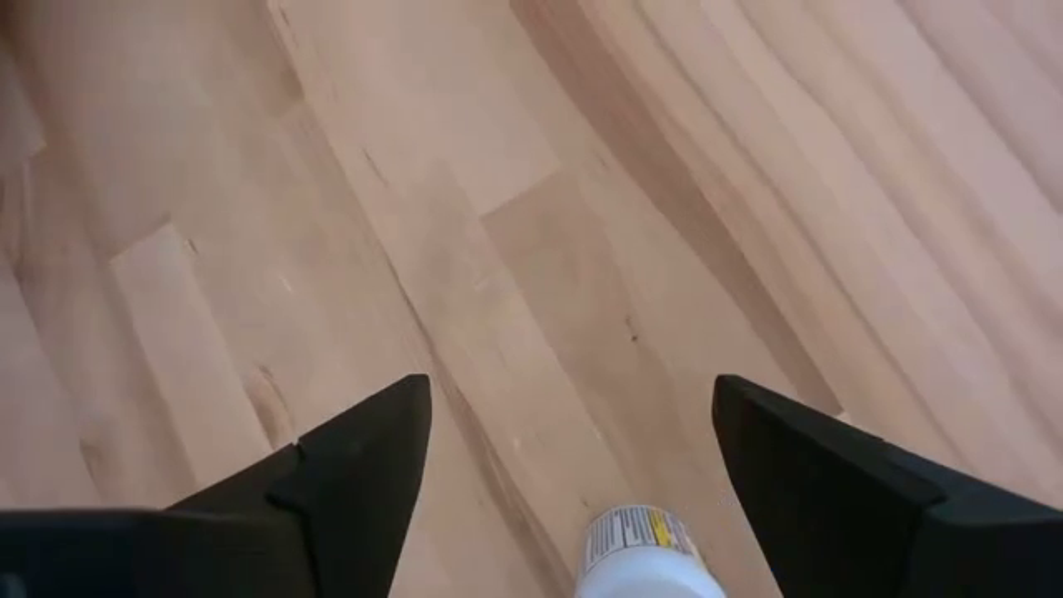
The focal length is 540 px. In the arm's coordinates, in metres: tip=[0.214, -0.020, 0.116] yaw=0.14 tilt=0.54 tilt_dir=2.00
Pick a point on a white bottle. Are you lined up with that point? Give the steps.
White bottle: pixel (643, 563)
Where the gripper would land: (602, 389)
Offset right in the picture ≈ 0.014 m
Offset up in the picture ≈ -0.051 m
Picture right, in the arm's axes = (cos(yaw), sin(yaw)) = (cos(0.14), sin(0.14)) = (0.990, 0.140)
Picture up, in the arm's axes = (-sin(yaw), cos(yaw)) = (-0.140, 0.990)
Move = offset right × picture right + offset up × picture up = 0.014 × (0.990, 0.140) + (-0.051) × (-0.140, 0.990) = (0.021, -0.049) m
New position = tip + move = (0.214, -0.020) + (0.021, -0.049) = (0.235, -0.069) m
Length of the move = √(0.021² + (-0.049)²) = 0.053 m
Lined up (within 0.02 m)? 0.053 ≥ 0.02, so no
